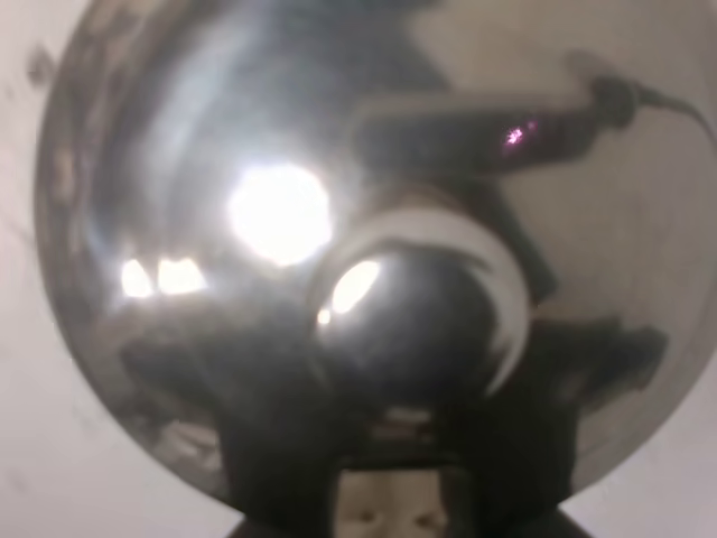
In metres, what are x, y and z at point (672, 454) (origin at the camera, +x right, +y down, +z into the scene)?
(0.132, 0.075, 0.284)

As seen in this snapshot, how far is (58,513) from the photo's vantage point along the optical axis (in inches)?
9.39

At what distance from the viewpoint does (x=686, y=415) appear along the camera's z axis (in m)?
0.28

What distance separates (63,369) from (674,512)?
0.25m

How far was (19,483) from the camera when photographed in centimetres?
23.3

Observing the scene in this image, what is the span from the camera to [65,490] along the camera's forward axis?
0.777 feet

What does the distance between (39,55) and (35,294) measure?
0.242 ft

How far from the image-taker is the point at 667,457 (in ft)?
0.93

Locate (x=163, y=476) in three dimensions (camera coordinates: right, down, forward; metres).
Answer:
(-0.069, 0.072, 0.243)

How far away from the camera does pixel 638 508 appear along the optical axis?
0.945 ft

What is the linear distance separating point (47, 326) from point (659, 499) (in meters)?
0.25

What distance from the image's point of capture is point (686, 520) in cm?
29.5

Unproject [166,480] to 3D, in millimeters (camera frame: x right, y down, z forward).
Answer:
(-68, 74, 243)

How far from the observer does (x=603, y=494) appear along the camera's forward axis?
11.12 inches

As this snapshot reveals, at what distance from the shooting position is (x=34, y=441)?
0.23 metres
